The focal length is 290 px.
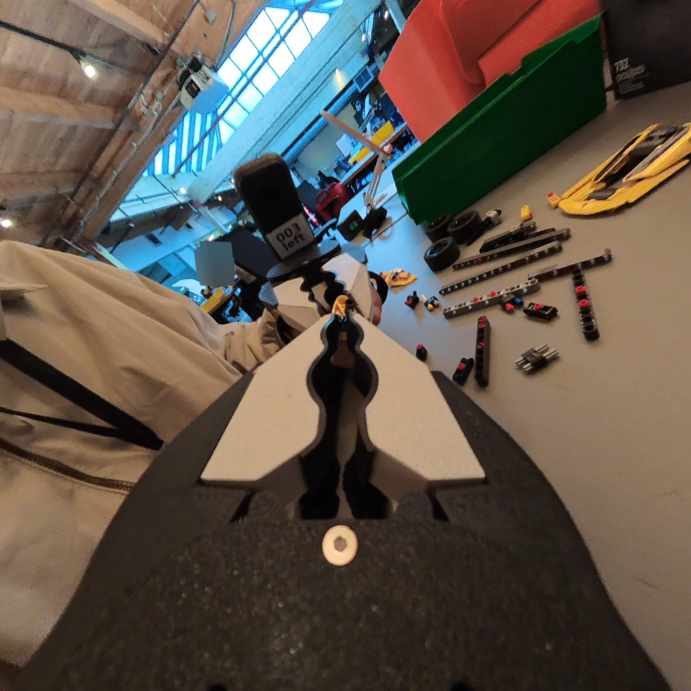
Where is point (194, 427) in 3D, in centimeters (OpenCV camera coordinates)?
(-3.9, 2.1, 7.6)

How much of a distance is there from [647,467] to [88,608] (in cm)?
19.4

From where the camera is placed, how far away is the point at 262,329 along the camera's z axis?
1.261ft

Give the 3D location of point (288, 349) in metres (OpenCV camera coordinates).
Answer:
(-0.021, 0.001, 0.106)

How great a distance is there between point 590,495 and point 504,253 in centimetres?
25.2

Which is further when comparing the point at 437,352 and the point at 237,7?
the point at 237,7

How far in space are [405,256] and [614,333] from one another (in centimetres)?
36.8

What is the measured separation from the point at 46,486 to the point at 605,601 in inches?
13.06

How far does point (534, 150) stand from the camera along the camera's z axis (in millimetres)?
425

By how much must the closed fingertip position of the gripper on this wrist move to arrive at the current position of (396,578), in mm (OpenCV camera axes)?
(9, 52, -107)

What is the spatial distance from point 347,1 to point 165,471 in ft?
23.986

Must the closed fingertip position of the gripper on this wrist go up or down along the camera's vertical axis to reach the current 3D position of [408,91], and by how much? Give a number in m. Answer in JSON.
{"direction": "up", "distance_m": 0.616}

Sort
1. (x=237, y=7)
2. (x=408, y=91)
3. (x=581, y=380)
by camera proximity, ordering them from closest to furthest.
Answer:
(x=581, y=380)
(x=408, y=91)
(x=237, y=7)

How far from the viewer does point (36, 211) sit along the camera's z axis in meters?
4.180

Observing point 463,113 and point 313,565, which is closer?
point 313,565

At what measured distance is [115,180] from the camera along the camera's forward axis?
14.922 ft

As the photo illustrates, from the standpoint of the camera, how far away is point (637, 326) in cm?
17.4

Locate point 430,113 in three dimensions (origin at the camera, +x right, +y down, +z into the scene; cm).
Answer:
(20.5, -56.0, 69.9)

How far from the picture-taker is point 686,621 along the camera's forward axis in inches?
3.82

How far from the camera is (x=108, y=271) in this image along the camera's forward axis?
36.3cm

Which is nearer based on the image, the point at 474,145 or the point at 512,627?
the point at 512,627

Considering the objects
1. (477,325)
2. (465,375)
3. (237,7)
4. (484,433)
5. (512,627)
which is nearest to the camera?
(512,627)

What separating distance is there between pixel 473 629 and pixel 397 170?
0.717m

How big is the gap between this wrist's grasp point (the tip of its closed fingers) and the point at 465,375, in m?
0.128

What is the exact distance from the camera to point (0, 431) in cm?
22.5

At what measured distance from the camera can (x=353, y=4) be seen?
15.618 ft

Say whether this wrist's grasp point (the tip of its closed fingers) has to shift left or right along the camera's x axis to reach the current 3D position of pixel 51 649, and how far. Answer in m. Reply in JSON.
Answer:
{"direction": "left", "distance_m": 0.042}
